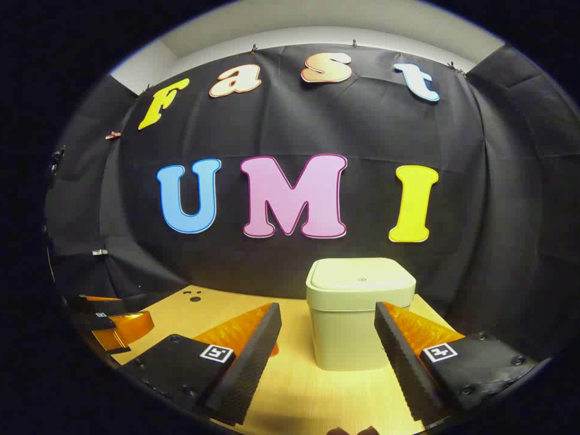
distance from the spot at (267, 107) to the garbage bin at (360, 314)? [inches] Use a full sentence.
The actual distance between the spot at (267, 107) and the garbage bin at (360, 314) is close to 28.5 inches.
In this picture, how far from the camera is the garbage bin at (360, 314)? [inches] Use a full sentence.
The garbage bin at (360, 314) has a depth from the camera of 10.6 inches.
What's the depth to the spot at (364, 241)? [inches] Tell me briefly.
The camera depth at the spot at (364, 241) is 24.1 inches.
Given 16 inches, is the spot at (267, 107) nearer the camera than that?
No
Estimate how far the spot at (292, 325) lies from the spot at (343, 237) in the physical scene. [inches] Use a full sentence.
The 3D distance between the spot at (343, 237) and the spot at (292, 325) comes to 15.3 inches.
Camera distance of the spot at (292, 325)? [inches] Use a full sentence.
From the look of it, the spot at (292, 325) is 22.2 inches from the camera.
